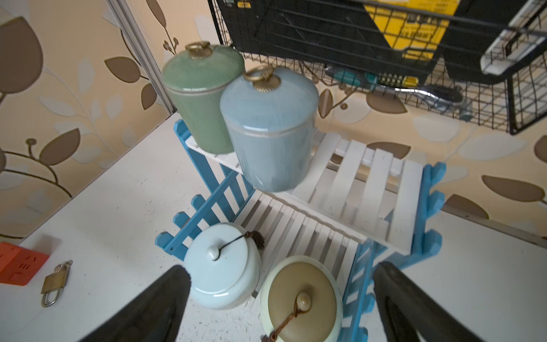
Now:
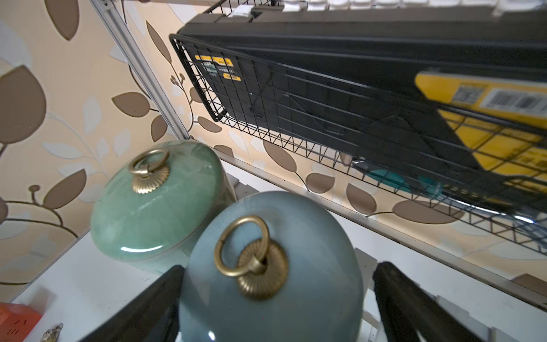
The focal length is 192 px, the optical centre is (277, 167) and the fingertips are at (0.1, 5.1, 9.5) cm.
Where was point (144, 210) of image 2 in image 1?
[201, 66]
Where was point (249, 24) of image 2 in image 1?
out of view
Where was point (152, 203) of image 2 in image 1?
[205, 63]
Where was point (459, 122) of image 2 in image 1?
[374, 13]
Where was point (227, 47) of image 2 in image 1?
out of view
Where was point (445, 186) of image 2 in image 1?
[379, 76]
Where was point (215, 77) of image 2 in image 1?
[231, 7]
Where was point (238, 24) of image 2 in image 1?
out of view
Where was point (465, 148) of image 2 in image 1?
[379, 32]
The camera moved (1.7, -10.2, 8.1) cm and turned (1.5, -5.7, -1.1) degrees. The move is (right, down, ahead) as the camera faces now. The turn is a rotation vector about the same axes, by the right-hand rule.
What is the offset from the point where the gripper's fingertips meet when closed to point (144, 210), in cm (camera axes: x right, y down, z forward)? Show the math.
Same point in image 1: (201, 66)
Lens distortion: small, but non-square pixels can throw off triangulation
Depth ≈ 10.4 cm
Right of the camera ≈ -7.3 cm
Down from the camera ≈ 2.2 cm
Offset = (right, down, depth) − fingertips = (-7.3, 2.2, 10.4) − (0.1, 5.1, 9.5) = (-7.4, -2.9, 0.9) cm
Between the fingers? no
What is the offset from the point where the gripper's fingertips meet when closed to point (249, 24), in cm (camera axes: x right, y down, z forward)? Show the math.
Same point in image 1: out of view, so can't triangulate
Depth ≈ 11.9 cm
Right of the camera ≈ -1.8 cm
Down from the camera ≈ -8.2 cm
Offset = (right, down, depth) − fingertips = (-1.8, -8.2, 11.9) − (0.1, 5.1, 9.5) = (-1.9, -13.3, 2.4) cm
Between the fingers? no
